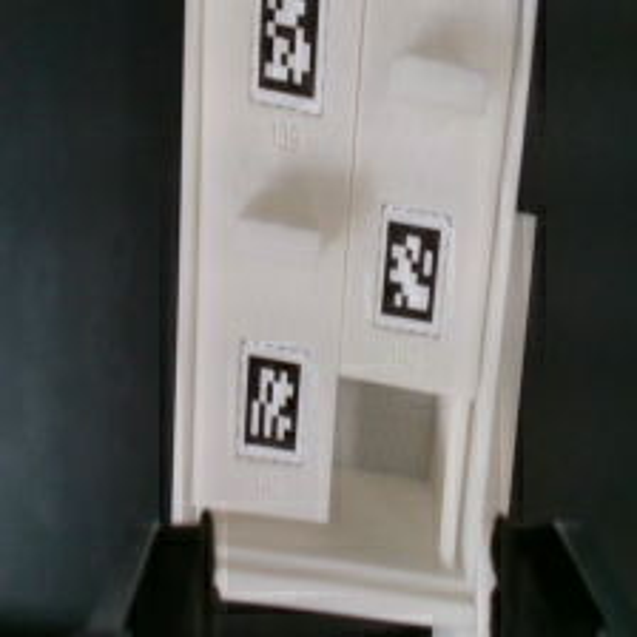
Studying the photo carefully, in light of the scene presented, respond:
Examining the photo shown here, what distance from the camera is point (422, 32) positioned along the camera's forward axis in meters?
0.155

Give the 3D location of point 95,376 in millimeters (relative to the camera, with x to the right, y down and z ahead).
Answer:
(-111, 17, 221)

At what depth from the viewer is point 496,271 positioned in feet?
0.547

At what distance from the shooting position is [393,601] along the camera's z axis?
0.560ft

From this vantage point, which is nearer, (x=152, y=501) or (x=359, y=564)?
(x=359, y=564)

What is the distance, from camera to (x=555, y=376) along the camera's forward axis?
0.233 metres

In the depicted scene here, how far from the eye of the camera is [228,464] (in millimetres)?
170

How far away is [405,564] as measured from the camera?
0.578 ft

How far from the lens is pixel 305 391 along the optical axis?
169 mm

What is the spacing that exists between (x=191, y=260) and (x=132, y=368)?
8.1 centimetres

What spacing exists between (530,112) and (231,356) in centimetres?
15.7

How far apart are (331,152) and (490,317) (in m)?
0.069

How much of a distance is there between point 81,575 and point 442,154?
0.693ft

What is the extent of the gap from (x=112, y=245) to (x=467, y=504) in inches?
6.78

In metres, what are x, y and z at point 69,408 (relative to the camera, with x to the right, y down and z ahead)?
(-0.125, 0.026, 0.222)

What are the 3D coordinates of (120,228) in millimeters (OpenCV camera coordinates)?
(-96, -22, 213)

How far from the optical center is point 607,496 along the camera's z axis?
243 mm

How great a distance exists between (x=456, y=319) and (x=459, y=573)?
5.7 centimetres

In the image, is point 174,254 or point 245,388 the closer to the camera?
point 245,388

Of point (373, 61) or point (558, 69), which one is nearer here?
point (373, 61)

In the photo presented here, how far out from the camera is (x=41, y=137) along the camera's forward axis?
0.678 feet
